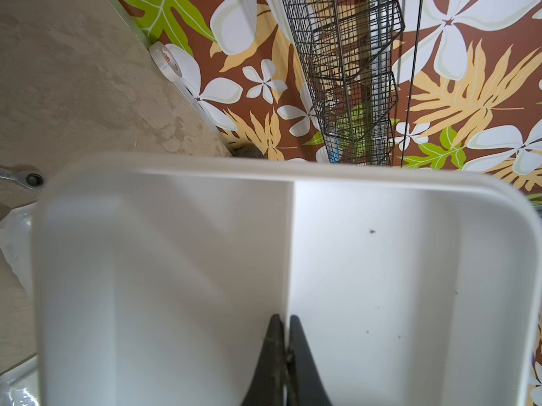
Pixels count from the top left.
**what is distance of the spot at pixel (352, 298) to the camera**
The spot at pixel (352, 298) has a depth from the camera of 9.8 cm.

**what is distance of the spot at pixel (305, 280) to the camera**
The spot at pixel (305, 280) has a depth from the camera of 9.8 cm.

**what is distance of the spot at pixel (369, 39) to the camera**
The spot at pixel (369, 39) has a depth from the camera of 38.0 cm.

**what is distance of the spot at pixel (195, 29) to the camera**
The spot at pixel (195, 29) has a depth from the camera of 42.5 cm.

